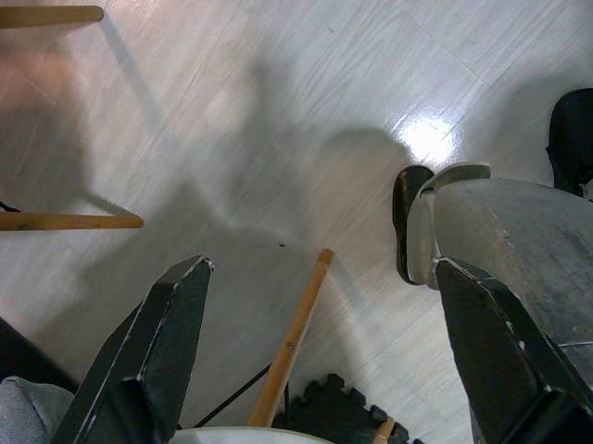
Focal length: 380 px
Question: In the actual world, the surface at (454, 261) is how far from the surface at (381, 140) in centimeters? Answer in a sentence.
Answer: distance from the surface at (454, 261) to the surface at (381, 140) is roughly 53.0 centimetres

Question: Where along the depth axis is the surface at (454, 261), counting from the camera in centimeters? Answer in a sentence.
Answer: The camera depth at the surface at (454, 261) is 10.4 centimetres.

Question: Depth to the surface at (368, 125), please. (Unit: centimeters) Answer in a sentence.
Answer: The range from the camera to the surface at (368, 125) is 60.5 centimetres.

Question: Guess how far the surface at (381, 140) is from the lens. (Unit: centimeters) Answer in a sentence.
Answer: The surface at (381, 140) sits 60.8 centimetres from the camera.

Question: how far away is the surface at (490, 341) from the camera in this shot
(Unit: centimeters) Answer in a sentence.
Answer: The camera depth at the surface at (490, 341) is 8.1 centimetres.

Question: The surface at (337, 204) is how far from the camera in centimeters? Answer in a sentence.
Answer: From the lens, the surface at (337, 204) is about 63.7 centimetres away.

